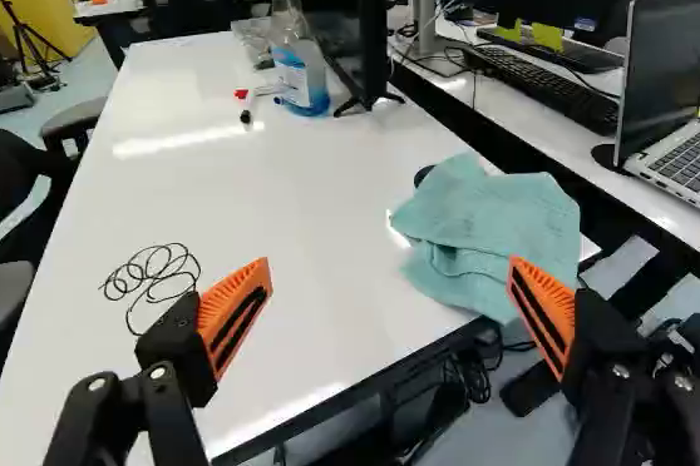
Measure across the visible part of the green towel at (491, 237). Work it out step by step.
Physical size ≈ 21.4 cm
Endpoints: (399, 204), (578, 268)
Size in pixels = √((578 - 399)² + (268 - 204)²) = 190 px
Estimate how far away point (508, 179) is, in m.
0.364
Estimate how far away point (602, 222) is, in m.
0.436
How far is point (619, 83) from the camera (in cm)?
70.7
